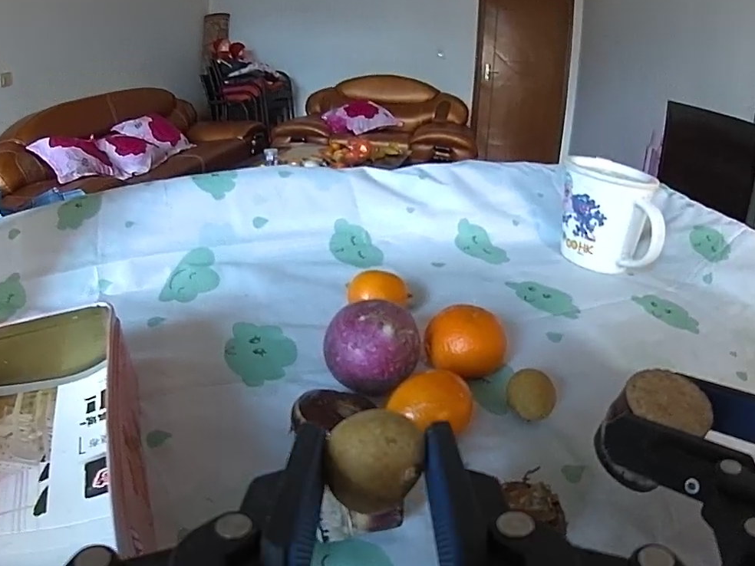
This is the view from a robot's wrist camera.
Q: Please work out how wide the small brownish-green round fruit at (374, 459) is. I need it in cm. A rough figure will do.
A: 2 cm
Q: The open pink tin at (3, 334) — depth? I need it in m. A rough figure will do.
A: 0.21 m
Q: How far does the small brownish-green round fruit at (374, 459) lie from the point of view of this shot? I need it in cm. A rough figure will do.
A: 10 cm
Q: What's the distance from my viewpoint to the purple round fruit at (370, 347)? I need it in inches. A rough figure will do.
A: 9 in
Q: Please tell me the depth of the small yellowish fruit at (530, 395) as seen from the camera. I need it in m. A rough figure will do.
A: 0.23 m
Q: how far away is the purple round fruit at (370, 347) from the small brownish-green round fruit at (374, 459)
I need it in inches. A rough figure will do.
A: 5 in
